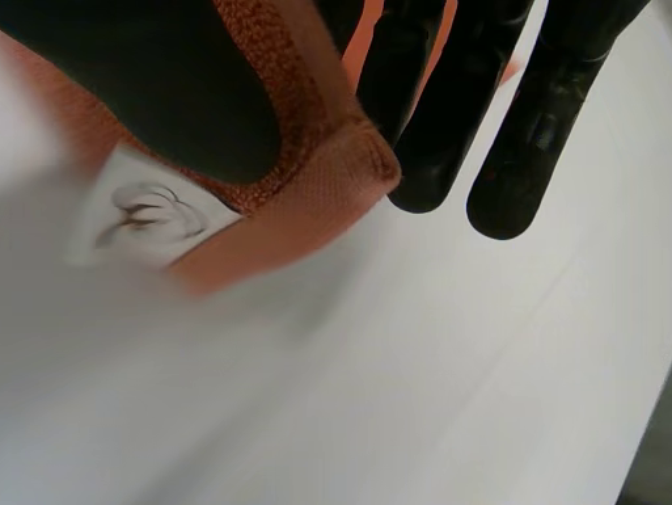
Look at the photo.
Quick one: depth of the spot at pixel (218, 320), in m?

0.201 m or so.

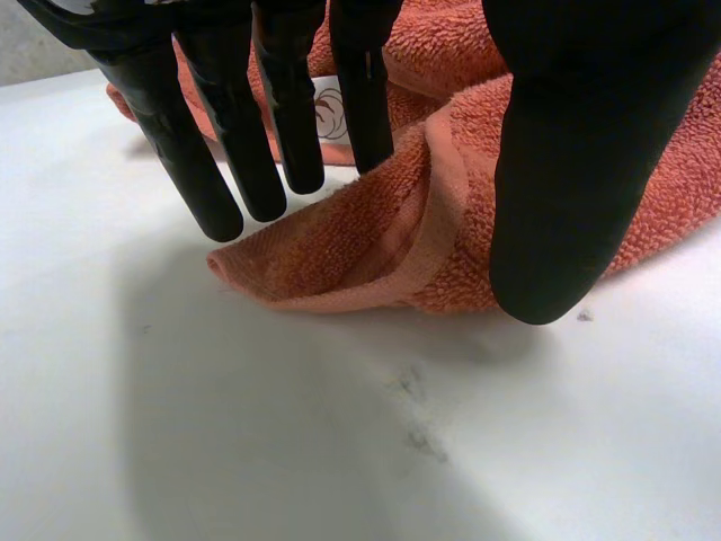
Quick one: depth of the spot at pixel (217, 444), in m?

0.146 m or so.

